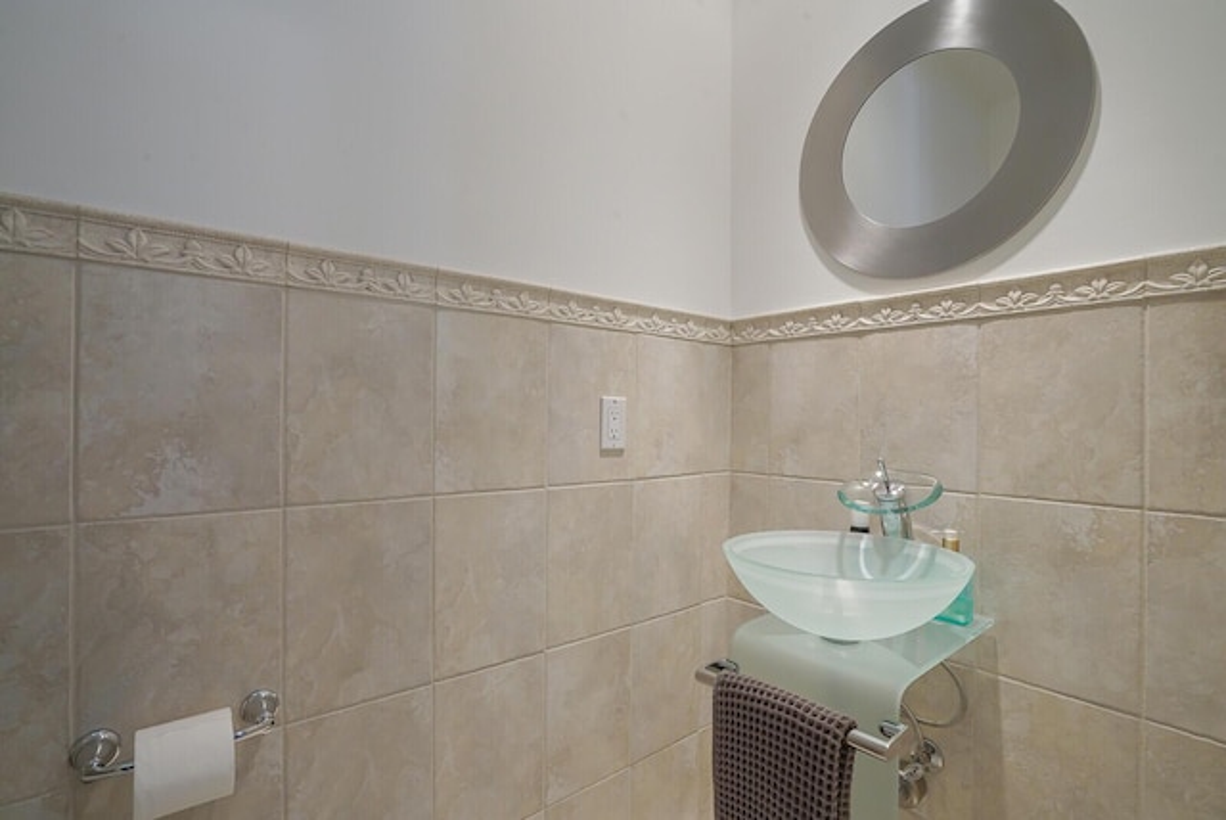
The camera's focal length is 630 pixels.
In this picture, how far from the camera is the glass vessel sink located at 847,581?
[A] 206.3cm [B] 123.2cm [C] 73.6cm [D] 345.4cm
C

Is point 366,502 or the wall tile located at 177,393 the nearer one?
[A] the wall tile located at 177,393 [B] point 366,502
A

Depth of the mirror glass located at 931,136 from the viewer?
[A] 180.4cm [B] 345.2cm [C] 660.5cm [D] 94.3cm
D

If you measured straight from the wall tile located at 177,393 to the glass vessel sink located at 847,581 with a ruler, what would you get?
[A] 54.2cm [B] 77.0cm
B

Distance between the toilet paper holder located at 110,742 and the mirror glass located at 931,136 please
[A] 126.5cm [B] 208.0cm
A

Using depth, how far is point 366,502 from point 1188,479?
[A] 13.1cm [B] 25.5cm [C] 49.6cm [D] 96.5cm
D

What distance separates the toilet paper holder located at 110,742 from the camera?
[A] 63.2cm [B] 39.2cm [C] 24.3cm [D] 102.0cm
A

